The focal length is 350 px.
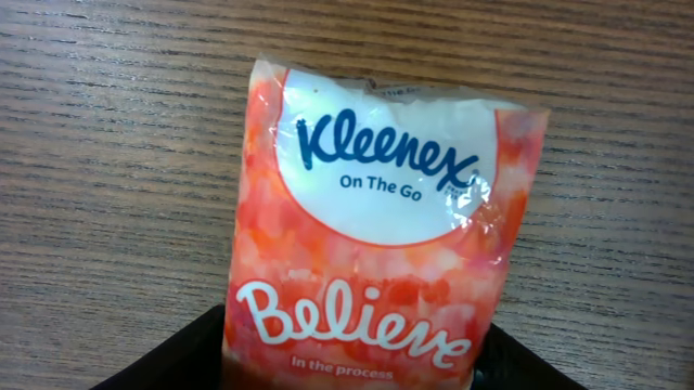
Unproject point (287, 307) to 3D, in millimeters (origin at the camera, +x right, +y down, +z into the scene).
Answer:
(-10, 21, 64)

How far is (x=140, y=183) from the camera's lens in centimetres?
9.0

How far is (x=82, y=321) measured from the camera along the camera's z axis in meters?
0.099

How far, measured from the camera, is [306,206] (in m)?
0.060

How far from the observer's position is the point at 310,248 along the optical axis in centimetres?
6.1

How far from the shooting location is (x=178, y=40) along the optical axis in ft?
0.272

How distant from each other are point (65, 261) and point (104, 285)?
12 mm

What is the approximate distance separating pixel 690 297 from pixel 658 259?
15mm

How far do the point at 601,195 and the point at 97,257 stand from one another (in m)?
0.135

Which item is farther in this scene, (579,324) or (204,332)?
(579,324)

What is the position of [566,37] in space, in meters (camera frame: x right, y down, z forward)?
(0.052, -0.037, 0.082)

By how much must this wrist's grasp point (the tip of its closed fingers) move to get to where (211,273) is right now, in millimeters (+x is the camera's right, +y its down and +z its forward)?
(-36, -13, 0)

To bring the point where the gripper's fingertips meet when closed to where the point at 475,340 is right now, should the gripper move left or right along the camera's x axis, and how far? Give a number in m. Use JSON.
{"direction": "right", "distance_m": 0.025}

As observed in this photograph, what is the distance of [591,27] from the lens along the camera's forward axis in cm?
8.1

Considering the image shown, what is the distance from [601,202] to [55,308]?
0.151 metres

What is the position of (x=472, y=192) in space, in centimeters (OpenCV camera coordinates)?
(2.2, 0.0, 6.0)

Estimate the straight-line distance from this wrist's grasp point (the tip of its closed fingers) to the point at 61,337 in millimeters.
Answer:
81

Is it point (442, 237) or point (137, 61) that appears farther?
point (137, 61)

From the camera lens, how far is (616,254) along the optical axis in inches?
3.69

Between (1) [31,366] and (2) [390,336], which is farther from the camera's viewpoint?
(1) [31,366]

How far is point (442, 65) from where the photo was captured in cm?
8.4

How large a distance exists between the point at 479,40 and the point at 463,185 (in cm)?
4.3

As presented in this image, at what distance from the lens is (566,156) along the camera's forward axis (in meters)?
0.088

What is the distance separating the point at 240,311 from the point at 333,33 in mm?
64
